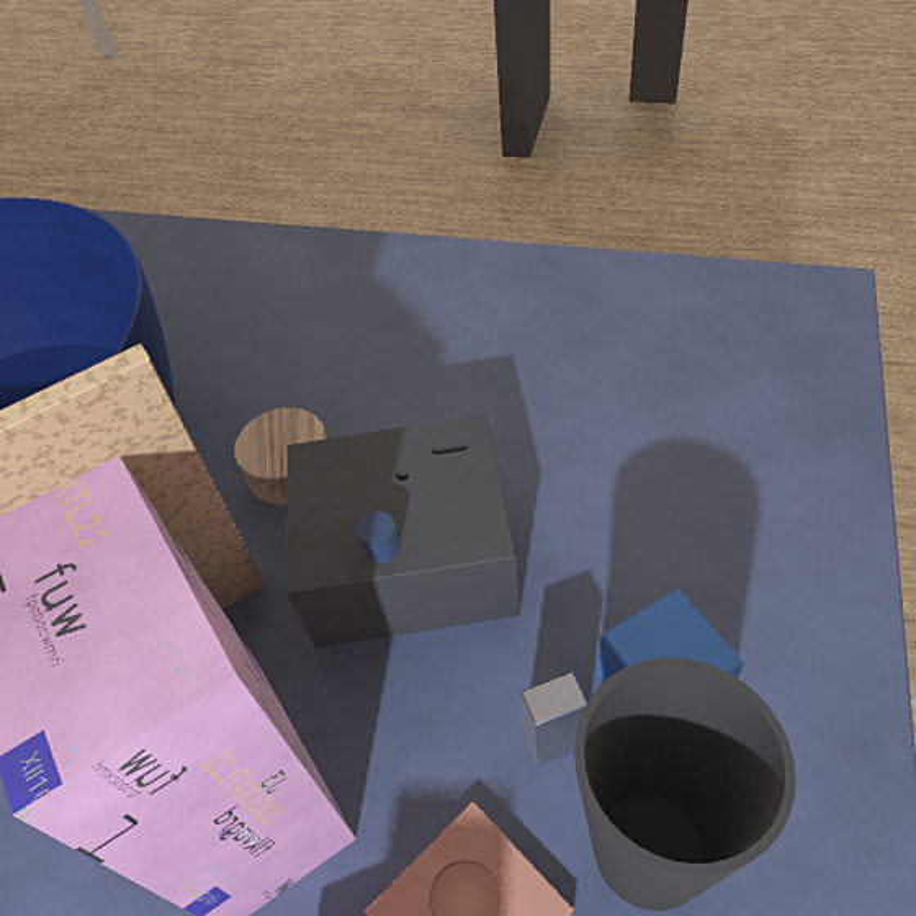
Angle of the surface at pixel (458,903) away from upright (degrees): 90
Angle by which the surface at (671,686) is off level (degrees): 85
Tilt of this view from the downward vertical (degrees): 38
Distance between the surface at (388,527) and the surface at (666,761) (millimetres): 149
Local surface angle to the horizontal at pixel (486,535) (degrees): 0
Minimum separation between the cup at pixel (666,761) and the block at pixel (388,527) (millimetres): 91
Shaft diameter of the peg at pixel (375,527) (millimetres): 17
